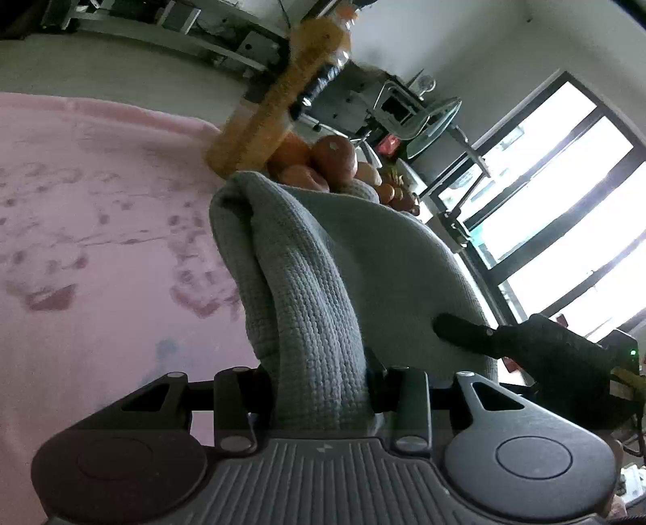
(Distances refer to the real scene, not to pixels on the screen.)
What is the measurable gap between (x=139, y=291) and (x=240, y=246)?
166mm

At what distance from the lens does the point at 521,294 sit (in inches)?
84.07

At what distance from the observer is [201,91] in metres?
1.313

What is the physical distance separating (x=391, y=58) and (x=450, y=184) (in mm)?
1306

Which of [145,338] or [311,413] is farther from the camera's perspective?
[145,338]

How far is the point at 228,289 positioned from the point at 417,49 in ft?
9.429

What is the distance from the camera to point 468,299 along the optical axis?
16.9cm

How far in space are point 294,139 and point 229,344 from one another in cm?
33.6

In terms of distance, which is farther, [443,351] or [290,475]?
[443,351]

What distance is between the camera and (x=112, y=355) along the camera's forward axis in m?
0.180

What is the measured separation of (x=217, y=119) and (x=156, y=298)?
1.367 m

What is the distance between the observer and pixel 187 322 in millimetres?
241

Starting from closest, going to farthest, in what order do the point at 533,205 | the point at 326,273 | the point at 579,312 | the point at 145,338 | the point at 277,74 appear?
1. the point at 326,273
2. the point at 145,338
3. the point at 277,74
4. the point at 579,312
5. the point at 533,205

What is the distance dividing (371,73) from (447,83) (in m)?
0.894

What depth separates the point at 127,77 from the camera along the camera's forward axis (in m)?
0.968

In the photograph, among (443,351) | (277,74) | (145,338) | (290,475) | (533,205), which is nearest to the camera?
(290,475)

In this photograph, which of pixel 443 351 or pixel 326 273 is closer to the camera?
pixel 326 273

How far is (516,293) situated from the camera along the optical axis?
2.174 metres

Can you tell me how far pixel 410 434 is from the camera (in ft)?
0.200

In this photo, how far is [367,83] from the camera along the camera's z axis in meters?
1.882

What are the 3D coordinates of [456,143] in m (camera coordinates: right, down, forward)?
(1.161, -1.252, 2.287)

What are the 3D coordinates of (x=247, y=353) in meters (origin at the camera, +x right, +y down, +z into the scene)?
(-0.072, 0.064, 0.266)

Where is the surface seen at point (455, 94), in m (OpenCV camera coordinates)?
(1.282, -1.874, 2.337)
